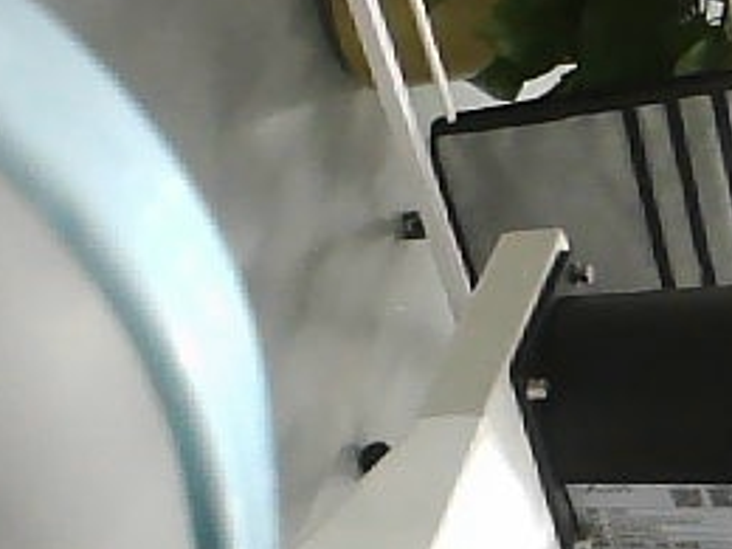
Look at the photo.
- How far from the camera would you say the spot at pixel (567, 266) is? Roughly is fine.
- around 51 cm
- Tell which is farther away: the spot at pixel (277, 99) or the spot at pixel (587, 364).
- the spot at pixel (277, 99)
- How far is the spot at pixel (322, 60) from me, looking through this camera? Roughly is fine.
- around 195 cm
- Is the spot at pixel (471, 226) at a shallower depth than the spot at pixel (198, 105)? Yes or no?
- yes
- Tell me how far into the scene the spot at pixel (201, 52) sits, measured from the camera. Roughly is fine.
- around 168 cm
